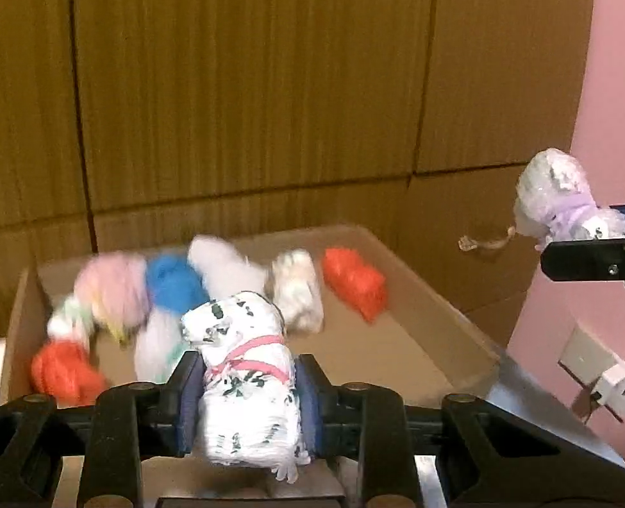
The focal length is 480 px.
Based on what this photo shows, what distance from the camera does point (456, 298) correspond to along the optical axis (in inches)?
24.25

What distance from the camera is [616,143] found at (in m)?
0.524

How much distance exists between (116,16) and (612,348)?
747 millimetres

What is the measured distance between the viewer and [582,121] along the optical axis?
558 mm

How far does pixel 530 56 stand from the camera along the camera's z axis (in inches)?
18.43

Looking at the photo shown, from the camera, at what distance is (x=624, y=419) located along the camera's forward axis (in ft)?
1.944

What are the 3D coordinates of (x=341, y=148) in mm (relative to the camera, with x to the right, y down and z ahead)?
(26, -92, 411)

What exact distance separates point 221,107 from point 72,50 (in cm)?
12.1

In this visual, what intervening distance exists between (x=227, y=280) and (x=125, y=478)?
276 mm

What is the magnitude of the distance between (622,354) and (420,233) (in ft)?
1.328

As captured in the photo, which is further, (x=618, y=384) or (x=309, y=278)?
(x=618, y=384)

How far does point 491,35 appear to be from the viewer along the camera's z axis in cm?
42.8

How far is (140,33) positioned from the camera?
0.949 ft

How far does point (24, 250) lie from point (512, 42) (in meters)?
0.511

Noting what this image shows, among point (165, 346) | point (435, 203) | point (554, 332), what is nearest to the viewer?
point (165, 346)

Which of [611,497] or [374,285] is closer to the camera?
[611,497]

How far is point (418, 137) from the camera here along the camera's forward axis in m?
0.448

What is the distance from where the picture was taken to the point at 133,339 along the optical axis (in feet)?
1.054

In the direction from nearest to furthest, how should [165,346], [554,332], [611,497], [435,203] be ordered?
[611,497]
[165,346]
[435,203]
[554,332]

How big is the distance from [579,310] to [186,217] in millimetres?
598

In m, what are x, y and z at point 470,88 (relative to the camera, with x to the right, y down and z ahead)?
(0.165, -0.167, 0.447)

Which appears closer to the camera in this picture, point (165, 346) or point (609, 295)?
point (165, 346)

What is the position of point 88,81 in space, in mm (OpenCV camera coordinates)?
(-152, -120, 289)
